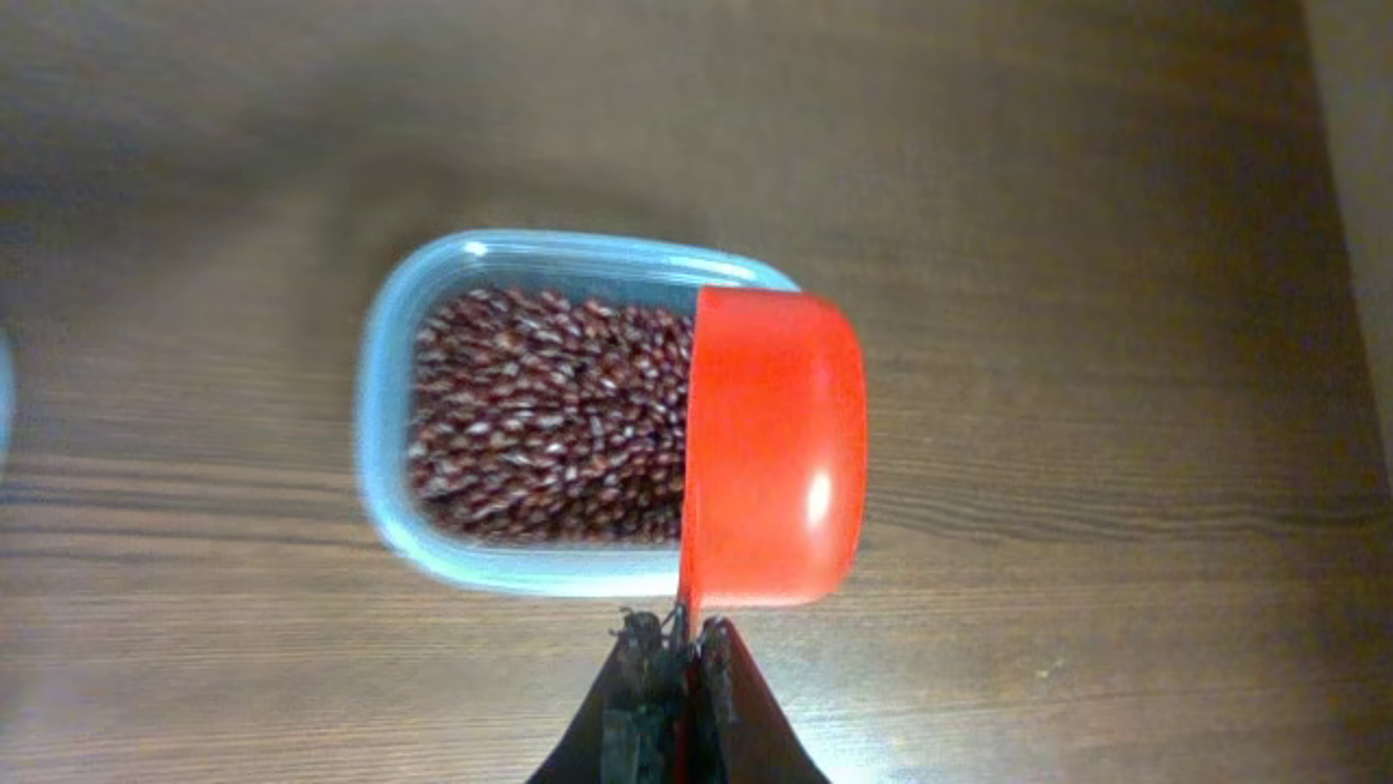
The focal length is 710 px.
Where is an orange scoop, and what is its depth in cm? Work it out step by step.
Position in the image: (775, 399)
Edges: (768, 603), (785, 293)
Size in the image = √((785 − 768)² + (603 − 293)²) = 310 px
Actual size ≈ 5.0 cm
Depth = focal length × actual size ÷ size in the image = 710 × 5.0 ÷ 310 = 11.5 cm
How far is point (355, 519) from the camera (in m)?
0.277
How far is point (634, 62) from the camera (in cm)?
34.8
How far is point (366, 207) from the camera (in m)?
0.299
